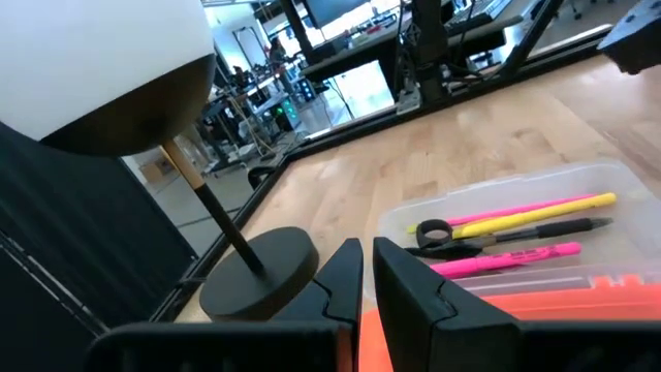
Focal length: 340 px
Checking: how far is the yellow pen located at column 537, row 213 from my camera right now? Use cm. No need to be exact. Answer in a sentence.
The yellow pen located at column 537, row 213 has a depth from the camera of 30 centimetres.
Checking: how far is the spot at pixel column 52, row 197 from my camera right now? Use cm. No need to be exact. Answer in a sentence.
The spot at pixel column 52, row 197 has a depth from the camera of 173 centimetres.
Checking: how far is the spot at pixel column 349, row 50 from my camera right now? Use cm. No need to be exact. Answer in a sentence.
The spot at pixel column 349, row 50 has a depth from the camera of 114 centimetres.
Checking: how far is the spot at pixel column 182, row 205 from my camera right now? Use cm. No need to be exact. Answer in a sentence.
The spot at pixel column 182, row 205 has a depth from the camera of 390 centimetres.
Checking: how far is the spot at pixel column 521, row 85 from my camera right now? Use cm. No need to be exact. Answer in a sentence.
The spot at pixel column 521, row 85 has a depth from the camera of 60 centimetres.
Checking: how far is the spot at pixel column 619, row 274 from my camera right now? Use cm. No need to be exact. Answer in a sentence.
The spot at pixel column 619, row 274 has a depth from the camera of 20 centimetres.
